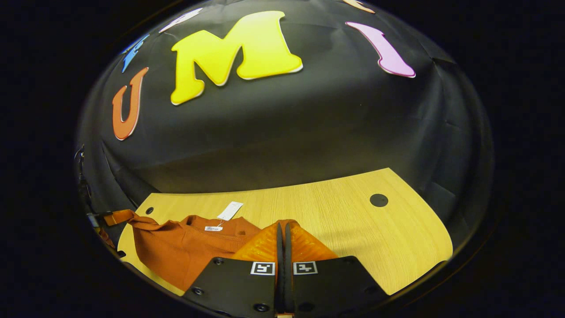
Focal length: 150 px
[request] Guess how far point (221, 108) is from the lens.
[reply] Approximately 29.4 centimetres
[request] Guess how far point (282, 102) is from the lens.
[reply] Approximately 29.2 centimetres
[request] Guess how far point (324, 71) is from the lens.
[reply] Approximately 25.3 centimetres
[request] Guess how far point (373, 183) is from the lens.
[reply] Approximately 35.5 centimetres
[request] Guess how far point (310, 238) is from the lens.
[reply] Approximately 10.1 centimetres
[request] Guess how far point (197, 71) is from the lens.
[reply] Approximately 24.2 centimetres
